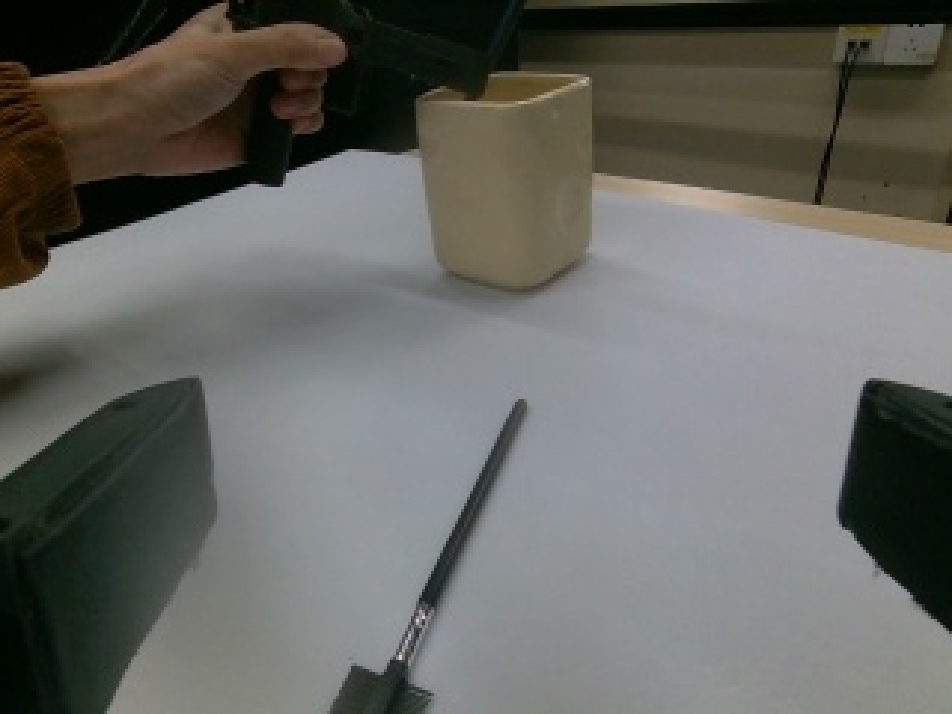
What's the biggest dimension of the cup at x=507, y=141? Round it.
~0.14 meters
To pick up the cup at x=507, y=141, how wide is it across? Round it.
~0.10 meters
